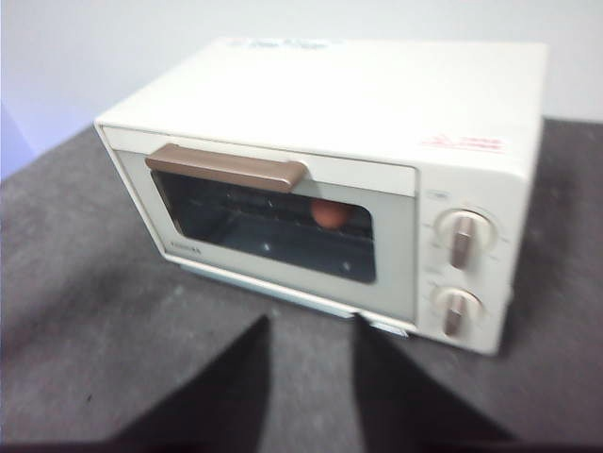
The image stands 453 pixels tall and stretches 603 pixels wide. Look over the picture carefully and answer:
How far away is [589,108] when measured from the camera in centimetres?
64.0

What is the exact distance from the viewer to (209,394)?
3.11 inches

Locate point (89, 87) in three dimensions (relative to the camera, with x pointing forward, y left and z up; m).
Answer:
(0.970, 0.499, 0.313)

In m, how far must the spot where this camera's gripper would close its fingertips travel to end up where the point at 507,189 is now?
0.180

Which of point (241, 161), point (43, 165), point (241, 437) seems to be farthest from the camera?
point (43, 165)

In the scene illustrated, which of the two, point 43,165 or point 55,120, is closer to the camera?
point 43,165

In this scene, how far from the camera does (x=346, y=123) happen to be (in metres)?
0.314

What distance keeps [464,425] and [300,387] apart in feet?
1.087

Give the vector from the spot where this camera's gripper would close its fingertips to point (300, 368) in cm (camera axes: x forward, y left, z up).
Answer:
(27.1, 0.9, -10.3)

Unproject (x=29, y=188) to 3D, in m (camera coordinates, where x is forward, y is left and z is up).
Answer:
(0.719, 0.470, 0.062)

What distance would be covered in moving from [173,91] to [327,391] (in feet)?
1.026

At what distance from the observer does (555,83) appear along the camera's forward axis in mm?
635

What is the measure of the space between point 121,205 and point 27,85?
638 millimetres

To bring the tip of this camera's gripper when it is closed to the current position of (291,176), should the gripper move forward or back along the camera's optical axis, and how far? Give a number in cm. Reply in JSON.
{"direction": "forward", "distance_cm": 17.3}

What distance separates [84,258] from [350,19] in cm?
53.0

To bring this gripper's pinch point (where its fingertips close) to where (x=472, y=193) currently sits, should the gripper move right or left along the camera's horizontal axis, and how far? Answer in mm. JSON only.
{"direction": "right", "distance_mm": 100}

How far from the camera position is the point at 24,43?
0.947m

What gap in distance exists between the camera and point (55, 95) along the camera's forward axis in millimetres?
1023

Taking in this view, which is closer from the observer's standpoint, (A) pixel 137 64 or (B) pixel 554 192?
(B) pixel 554 192

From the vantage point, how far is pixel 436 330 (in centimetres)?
36.1

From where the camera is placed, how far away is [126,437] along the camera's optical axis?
6.8 cm

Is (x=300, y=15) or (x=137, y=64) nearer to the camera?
(x=300, y=15)

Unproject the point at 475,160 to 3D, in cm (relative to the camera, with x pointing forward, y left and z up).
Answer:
(25.5, -10.0, 3.9)

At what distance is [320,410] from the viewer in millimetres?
361

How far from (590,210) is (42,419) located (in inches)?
24.33

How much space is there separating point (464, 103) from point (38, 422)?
0.454 m

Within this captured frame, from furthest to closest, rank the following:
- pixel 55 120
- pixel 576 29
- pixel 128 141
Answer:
1. pixel 55 120
2. pixel 576 29
3. pixel 128 141
